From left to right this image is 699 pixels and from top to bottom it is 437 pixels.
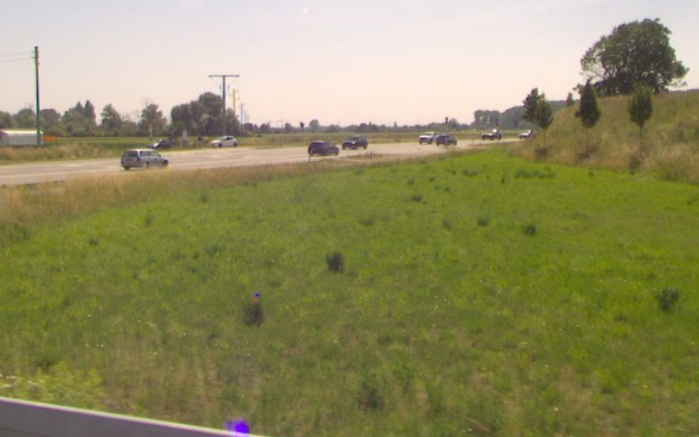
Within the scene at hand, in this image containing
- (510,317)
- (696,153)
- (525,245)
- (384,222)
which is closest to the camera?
(510,317)

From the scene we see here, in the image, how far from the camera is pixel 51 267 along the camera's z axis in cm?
2095

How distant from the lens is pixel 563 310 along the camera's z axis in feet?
56.0

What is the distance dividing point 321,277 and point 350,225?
10000 millimetres

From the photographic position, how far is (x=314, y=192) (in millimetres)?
44563

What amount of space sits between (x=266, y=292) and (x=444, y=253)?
698cm

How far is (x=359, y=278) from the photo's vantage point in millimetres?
20565

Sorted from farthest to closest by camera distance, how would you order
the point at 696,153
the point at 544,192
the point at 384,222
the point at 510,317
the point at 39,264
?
1. the point at 696,153
2. the point at 544,192
3. the point at 384,222
4. the point at 39,264
5. the point at 510,317

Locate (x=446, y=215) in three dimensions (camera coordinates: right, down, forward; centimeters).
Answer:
(361, -15, 3430)

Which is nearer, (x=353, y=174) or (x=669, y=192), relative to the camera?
(x=669, y=192)

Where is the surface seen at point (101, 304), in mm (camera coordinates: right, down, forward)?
(-4760, 1567, 16651)

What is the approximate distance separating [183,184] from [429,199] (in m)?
12.2

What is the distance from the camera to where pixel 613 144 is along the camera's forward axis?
2805 inches

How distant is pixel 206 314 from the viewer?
16248mm

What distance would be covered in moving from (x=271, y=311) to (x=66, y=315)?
3800 millimetres

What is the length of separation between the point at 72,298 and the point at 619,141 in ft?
200

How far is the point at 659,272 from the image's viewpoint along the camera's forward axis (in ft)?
70.3

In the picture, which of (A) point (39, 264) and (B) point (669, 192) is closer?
(A) point (39, 264)

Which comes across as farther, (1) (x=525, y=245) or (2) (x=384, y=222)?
(2) (x=384, y=222)

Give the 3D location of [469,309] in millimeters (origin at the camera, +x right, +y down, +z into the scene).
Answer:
(2195, 1617, 16889)

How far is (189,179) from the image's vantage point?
48.1 metres

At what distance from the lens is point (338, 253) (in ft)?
71.0

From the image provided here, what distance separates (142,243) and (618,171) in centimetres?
4538
